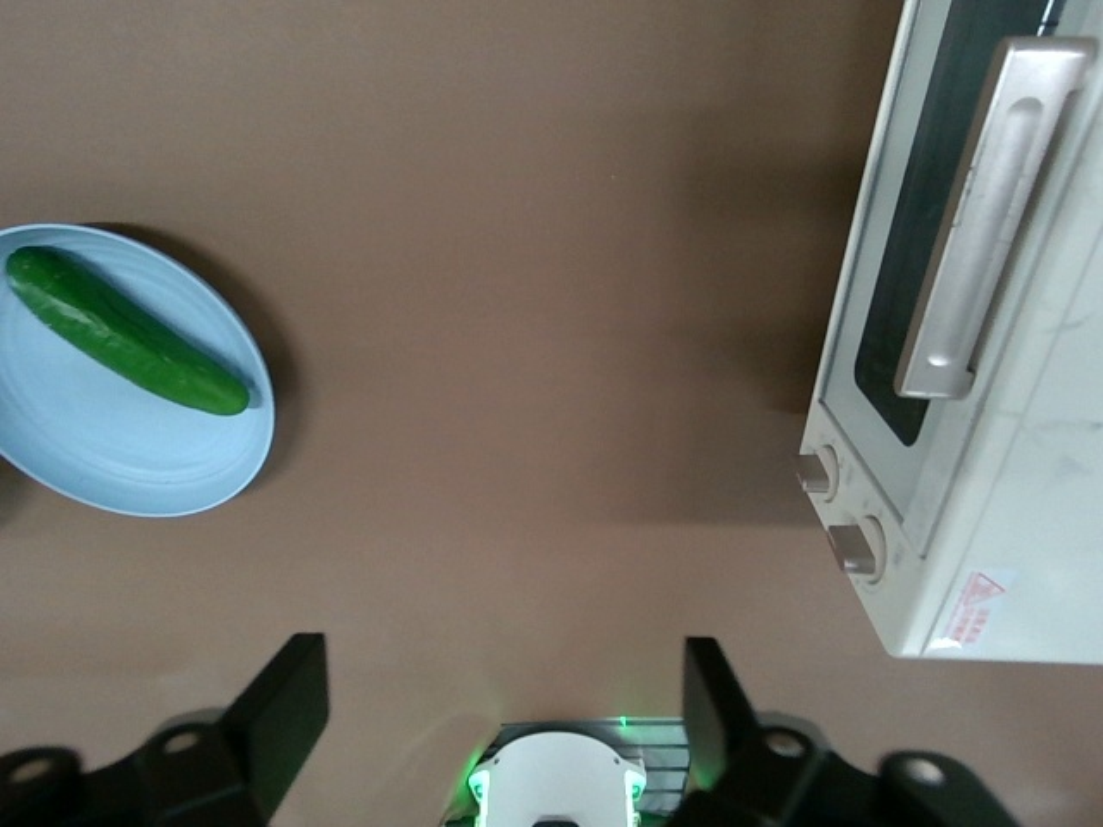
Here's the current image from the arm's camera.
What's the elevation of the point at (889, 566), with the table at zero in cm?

17.8

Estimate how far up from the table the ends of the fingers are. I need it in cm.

32.8

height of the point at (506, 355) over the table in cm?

0.0

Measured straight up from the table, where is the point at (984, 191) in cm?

19.1

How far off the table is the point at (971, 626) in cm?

20.7

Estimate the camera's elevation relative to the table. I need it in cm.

43.7

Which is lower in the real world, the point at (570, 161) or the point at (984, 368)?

point at (570, 161)

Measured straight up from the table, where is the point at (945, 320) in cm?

19.0

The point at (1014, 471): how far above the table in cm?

20.8

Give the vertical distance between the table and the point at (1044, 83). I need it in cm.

19.1

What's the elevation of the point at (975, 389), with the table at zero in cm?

19.5

